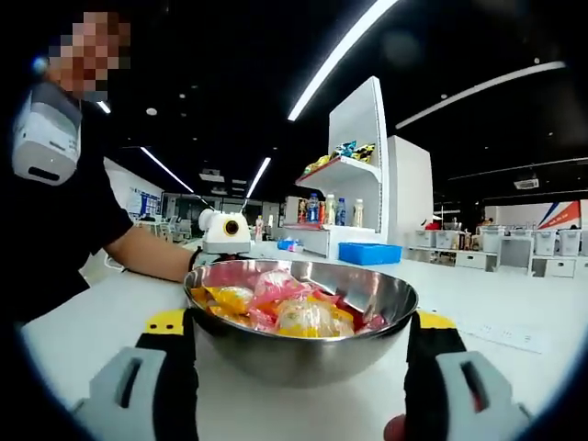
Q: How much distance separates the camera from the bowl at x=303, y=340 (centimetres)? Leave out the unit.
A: 6.6
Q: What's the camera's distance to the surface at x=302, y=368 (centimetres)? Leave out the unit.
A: 6.6
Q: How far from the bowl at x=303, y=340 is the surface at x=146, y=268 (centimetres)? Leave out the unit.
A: 42.1
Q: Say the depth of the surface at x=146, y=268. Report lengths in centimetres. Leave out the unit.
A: 31.0
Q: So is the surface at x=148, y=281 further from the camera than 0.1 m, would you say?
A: yes
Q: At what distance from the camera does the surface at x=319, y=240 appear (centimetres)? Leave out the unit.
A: 102.8
